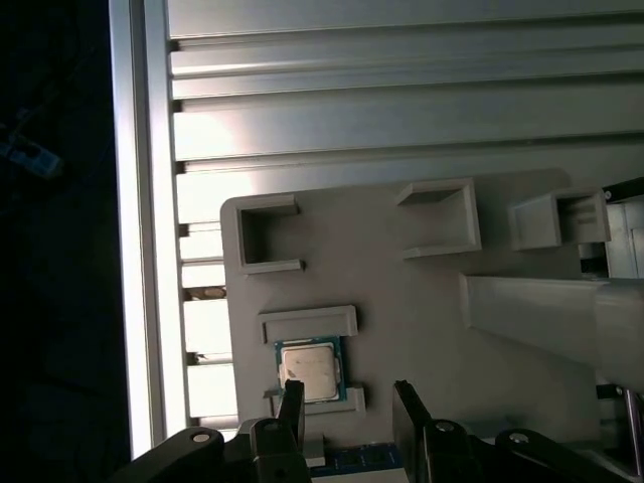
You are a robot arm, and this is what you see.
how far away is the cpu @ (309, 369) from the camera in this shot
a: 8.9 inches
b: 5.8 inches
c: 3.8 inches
a: 8.9 inches
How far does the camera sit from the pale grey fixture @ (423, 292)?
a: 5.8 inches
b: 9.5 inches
b: 9.5 inches
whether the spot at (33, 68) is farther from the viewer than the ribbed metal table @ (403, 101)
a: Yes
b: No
a: Yes
